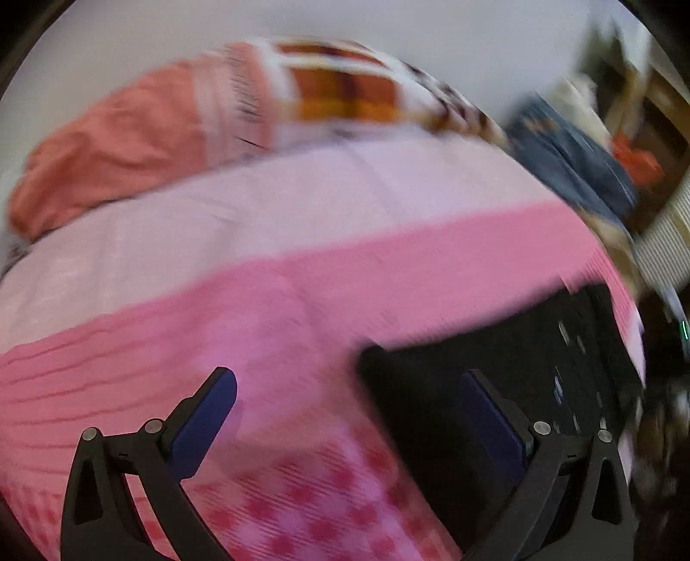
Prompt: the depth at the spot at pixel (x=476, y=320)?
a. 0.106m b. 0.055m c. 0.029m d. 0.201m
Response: d. 0.201m

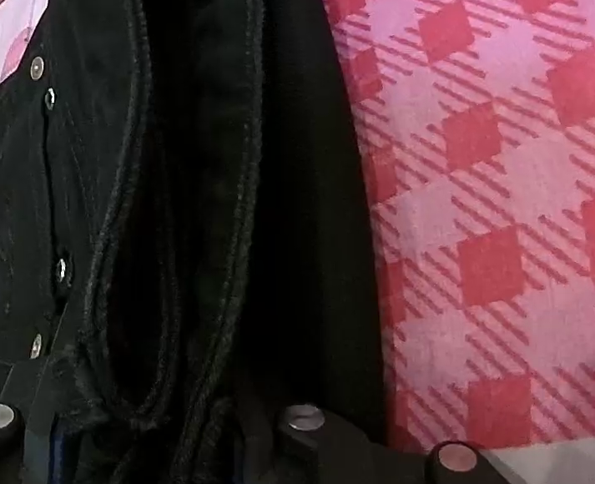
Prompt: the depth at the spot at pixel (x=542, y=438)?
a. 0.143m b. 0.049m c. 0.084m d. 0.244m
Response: c. 0.084m

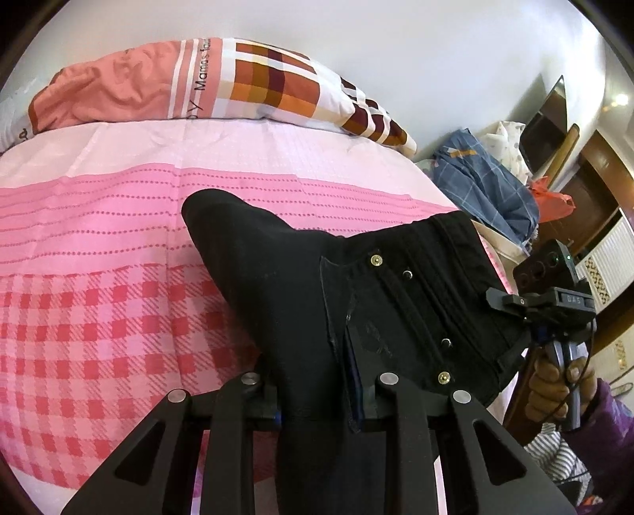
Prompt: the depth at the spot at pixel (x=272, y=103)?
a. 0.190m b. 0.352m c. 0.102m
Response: b. 0.352m

